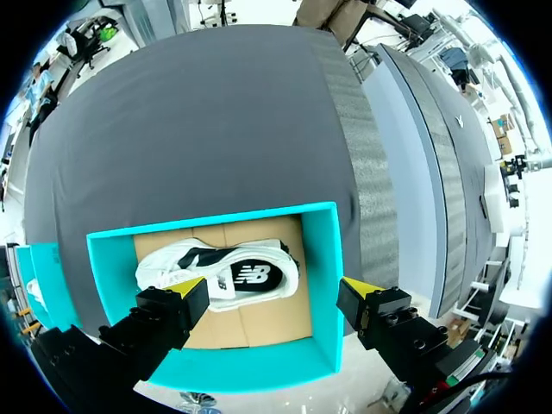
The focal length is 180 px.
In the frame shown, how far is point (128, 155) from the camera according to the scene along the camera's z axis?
0.303m

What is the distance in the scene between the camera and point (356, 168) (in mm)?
375

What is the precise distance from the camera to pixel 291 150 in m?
0.354

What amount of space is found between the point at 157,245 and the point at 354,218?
1.350 feet

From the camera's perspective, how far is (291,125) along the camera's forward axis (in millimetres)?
358

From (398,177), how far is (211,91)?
2.576 feet

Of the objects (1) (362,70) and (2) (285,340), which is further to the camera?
(1) (362,70)

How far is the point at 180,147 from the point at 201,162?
0.061m

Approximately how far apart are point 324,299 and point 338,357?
11.1 cm

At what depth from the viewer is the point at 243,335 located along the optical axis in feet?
1.045

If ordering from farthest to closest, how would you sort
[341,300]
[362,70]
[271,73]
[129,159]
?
1. [362,70]
2. [271,73]
3. [129,159]
4. [341,300]

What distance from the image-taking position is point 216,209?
1.079 ft

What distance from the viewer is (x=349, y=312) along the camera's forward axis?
92 millimetres

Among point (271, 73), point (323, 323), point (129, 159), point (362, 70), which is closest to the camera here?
point (323, 323)

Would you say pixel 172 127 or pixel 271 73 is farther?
pixel 271 73

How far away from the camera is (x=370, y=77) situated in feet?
2.109

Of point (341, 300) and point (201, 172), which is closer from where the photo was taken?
point (341, 300)

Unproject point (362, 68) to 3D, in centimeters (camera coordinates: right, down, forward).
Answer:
(75.0, -121.8, 105.5)

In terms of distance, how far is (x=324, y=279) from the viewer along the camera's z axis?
25.8 centimetres

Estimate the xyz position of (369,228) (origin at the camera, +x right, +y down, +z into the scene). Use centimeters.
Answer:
(21.7, 4.0, 37.5)

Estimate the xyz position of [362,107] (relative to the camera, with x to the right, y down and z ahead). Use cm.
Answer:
(23.8, -28.2, 39.3)

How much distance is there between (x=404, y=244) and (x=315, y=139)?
67.1 centimetres

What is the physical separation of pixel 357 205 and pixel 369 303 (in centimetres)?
33.1
